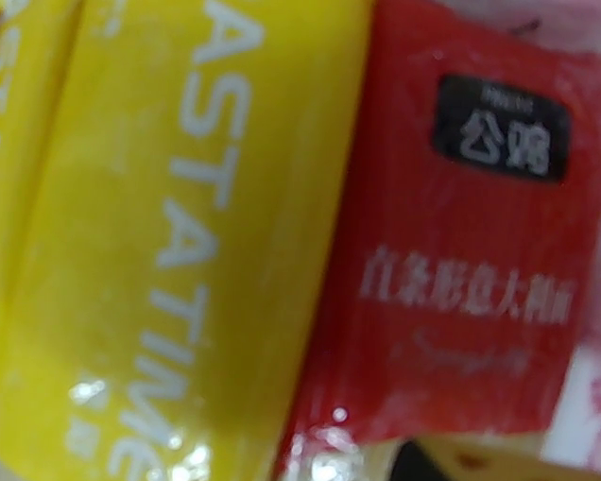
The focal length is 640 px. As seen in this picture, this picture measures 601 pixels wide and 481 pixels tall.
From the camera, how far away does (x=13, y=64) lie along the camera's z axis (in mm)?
169

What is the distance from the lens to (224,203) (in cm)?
13.1

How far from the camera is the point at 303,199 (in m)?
0.13

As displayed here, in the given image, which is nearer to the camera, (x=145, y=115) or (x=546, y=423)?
(x=145, y=115)

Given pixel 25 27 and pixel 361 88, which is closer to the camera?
pixel 361 88

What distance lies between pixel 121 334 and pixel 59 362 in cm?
2.2

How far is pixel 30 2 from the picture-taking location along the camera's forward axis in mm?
170

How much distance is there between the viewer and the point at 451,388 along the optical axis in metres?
0.15

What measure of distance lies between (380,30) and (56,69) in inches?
3.66

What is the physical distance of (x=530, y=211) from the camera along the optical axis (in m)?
0.15

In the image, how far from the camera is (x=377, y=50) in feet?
0.46

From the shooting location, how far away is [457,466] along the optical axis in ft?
0.28

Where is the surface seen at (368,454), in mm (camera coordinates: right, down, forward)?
(18, 51, 145)

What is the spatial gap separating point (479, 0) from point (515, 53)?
0.04 metres

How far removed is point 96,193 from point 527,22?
135 millimetres

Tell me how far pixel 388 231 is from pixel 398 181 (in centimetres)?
1.1

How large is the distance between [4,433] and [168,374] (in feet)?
0.20

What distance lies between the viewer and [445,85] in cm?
14.2

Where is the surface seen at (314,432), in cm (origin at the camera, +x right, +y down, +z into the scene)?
(0.5, 4.5, 14.5)

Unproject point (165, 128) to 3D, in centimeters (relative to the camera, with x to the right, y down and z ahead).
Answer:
(-2.9, -2.5, 13.5)

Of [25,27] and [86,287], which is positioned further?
[25,27]
